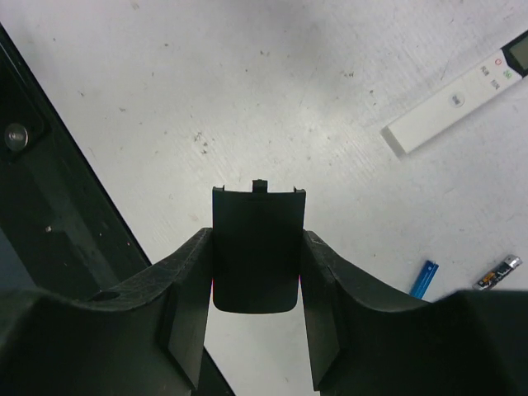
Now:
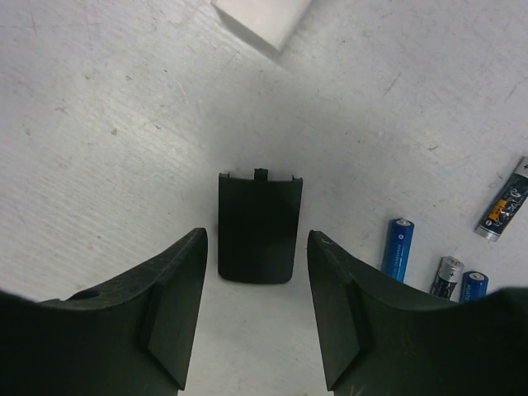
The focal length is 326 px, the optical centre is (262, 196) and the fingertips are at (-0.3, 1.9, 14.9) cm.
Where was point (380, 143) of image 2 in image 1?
[434, 215]
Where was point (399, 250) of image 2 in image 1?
[425, 278]
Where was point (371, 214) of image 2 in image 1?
[416, 252]
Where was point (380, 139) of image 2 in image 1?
[435, 214]
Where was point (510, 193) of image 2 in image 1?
[497, 270]
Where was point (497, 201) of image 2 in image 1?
[489, 273]
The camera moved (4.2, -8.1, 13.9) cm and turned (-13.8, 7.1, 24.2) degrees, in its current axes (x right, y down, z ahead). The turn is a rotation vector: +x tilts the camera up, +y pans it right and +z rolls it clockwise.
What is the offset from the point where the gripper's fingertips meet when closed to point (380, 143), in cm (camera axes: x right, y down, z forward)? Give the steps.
In image 1: (434, 215)
Lens distortion: small
Without the rotation = (434, 215) rotated by (13.8, -7.1, -24.2) degrees = (368, 76)
Shift in y = 76 - 143 = -67 px
Pixels from centre = 76 - 196 = -120 px
Depth = (focal length × move down - pixels from centre × move ahead) / shift = (326 × (-8.1) - (-120) × 13.9) / (-67) = (-2640.6 - (-1668)) / (-67) = -972.6 / (-67) = 14.5 cm
Right of the camera = (x - centre x) × depth / focal length = (380 - 262) × 14.5 / 326 = 5.2 cm
Down from the camera = (y - centre y) × depth / focal length = (143 - 196) × 14.5 / 326 = -2.4 cm
Offset = (right, down, depth) - fingertips = (5.2, -2.4, 14.5) - (-0.3, 1.9, 14.9) = (5.5, -4.3, -0.4) cm
Would closing now pinch that exact spot? no
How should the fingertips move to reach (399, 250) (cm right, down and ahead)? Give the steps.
In image 1: (425, 278)
Lens distortion: small
Without the rotation = (425, 278) rotated by (13.8, -7.1, -24.2) degrees = (379, 137)
Shift in y = 137 - 250 = -113 px
Pixels from centre = 137 - 196 = -59 px
Depth = (focal length × move down - pixels from centre × move ahead) / shift = (326 × (-8.1) - (-59) × 13.9) / (-113) = (-2640.6 - (-820.1)) / (-113) = -1820.5 / (-113) = 16.1 cm
Right of the camera = (x - centre x) × depth / focal length = (399 - 262) × 16.1 / 326 = 6.8 cm
Down from the camera = (y - centre y) × depth / focal length = (250 - 196) × 16.1 / 326 = 2.7 cm
Offset = (right, down, depth) - fingertips = (6.8, 2.7, 16.1) - (-0.3, 1.9, 14.9) = (7.1, 0.8, 1.2) cm
Would closing now pinch that exact spot? no
